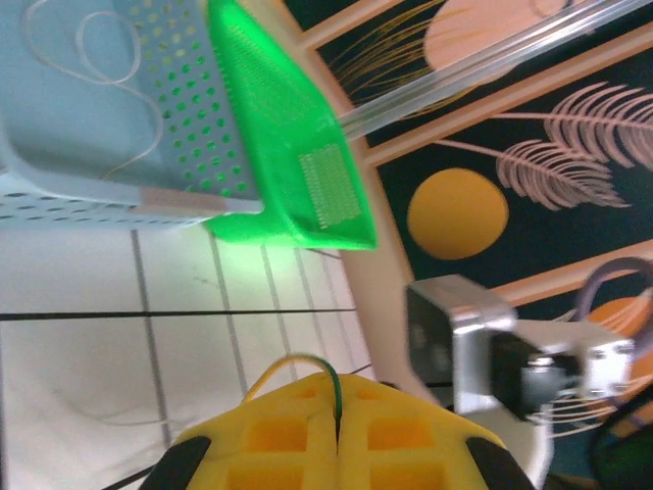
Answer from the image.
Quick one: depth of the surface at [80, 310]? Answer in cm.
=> 24 centimeters
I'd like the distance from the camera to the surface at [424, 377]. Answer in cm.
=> 16 centimeters
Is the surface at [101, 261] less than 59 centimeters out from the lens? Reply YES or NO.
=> YES
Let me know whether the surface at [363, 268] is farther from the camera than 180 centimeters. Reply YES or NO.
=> NO
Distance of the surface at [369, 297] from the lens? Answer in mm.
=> 805 millimeters
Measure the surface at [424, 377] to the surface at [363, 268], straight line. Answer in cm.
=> 66 centimeters
